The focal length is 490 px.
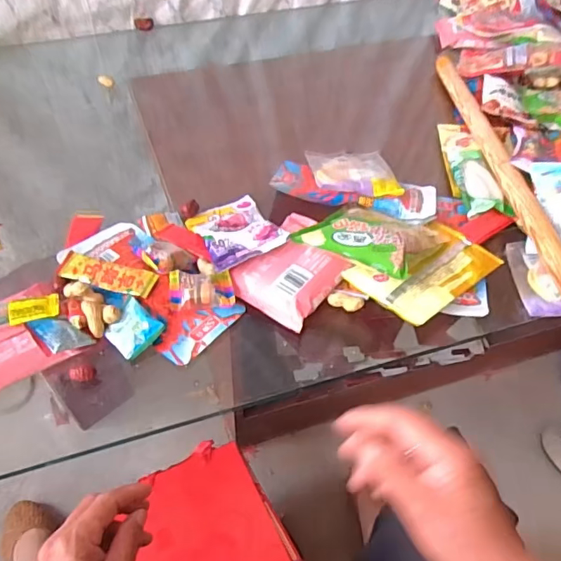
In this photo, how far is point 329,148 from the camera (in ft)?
4.035

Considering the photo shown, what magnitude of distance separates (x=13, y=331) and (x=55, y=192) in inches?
26.14

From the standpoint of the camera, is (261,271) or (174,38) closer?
(261,271)

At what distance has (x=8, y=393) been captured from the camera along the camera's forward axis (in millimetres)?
889

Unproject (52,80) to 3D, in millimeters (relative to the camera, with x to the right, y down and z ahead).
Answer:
(-404, -344, 913)

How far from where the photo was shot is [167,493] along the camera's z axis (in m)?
0.612

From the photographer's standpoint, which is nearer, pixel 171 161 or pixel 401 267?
pixel 401 267

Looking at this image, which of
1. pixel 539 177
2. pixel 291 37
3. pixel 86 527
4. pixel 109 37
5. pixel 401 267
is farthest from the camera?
pixel 291 37

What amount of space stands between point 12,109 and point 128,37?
0.792 ft

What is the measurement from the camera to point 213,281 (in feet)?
1.673

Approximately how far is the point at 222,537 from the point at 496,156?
1.962ft

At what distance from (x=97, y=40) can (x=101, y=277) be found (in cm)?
58.7

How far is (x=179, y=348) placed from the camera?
480mm

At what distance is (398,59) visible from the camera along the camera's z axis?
1146 mm

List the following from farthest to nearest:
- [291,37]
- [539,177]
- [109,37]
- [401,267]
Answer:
[291,37], [109,37], [539,177], [401,267]

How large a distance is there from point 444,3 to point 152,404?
961 mm

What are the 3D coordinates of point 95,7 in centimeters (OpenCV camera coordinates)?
(-31.0, -44.5, 88.0)

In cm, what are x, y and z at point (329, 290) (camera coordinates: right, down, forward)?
(5.0, 1.4, 51.9)

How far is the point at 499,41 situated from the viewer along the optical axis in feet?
2.937

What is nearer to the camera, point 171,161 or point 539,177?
point 539,177

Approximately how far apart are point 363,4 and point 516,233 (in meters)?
0.668

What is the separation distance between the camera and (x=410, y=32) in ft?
3.668

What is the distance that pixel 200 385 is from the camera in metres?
0.989
